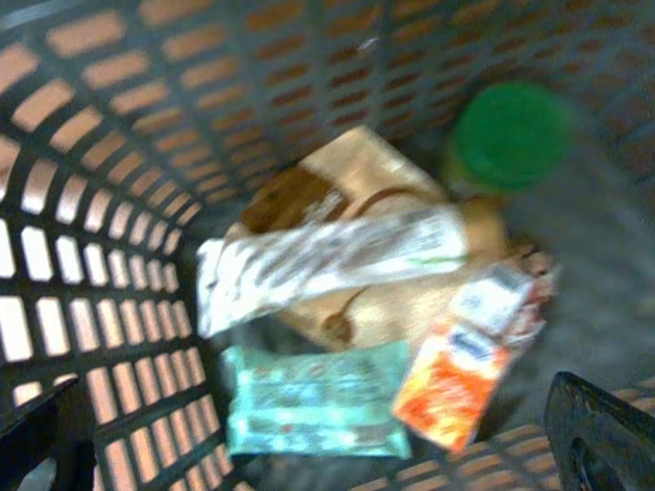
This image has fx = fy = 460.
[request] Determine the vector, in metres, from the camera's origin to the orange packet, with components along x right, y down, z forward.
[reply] (0.095, 0.086, 0.316)
